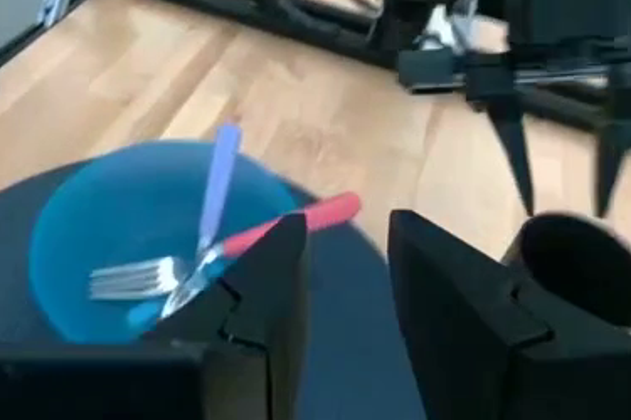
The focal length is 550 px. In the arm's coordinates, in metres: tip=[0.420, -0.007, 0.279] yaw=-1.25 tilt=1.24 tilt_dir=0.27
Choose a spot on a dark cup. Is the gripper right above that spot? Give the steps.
Dark cup: at (566, 251)
Going straight down, the gripper lands: below the image
Offset right in the image ≈ 0.184 m
Offset up in the image ≈ 0.140 m
Image right, in the arm's axes = (cos(yaw), sin(yaw)) = (cos(-1.25), sin(-1.25)) = (0.315, -0.949)
Image up, in the arm's axes = (-sin(yaw), cos(yaw)) = (0.949, 0.315)
Move = offset right × image right + offset up × image up = 0.184 × (0.315, -0.949) + 0.140 × (0.949, 0.315) = (0.191, -0.131) m
New position = tip + move = (0.420, -0.007) + (0.191, -0.131) = (0.611, -0.138) m
Length of the move = √(0.191² + (-0.131)²) = 0.232 m
Lined up (within 0.02 m)? 0.232 ≥ 0.02, so no
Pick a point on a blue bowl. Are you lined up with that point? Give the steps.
Blue bowl: at (120, 214)
Going straight down, the gripper lands: below the image
Offset right in the image ≈ -0.102 m
Offset up in the image ≈ 0.196 m
Image right, in the arm's axes = (cos(yaw), sin(yaw)) = (cos(-1.25), sin(-1.25)) = (0.315, -0.949)
Image up, in the arm's axes = (-sin(yaw), cos(yaw)) = (0.949, 0.315)
Move = offset right × image right + offset up × image up = -0.102 × (0.315, -0.949) + 0.196 × (0.949, 0.315) = (0.154, 0.159) m
New position = tip + move = (0.420, -0.007) + (0.154, 0.159) = (0.574, 0.152) m
Length of the move = √(0.154² + 0.159²) = 0.221 m
Lined up (within 0.02 m)? 0.221 ≥ 0.02, so no
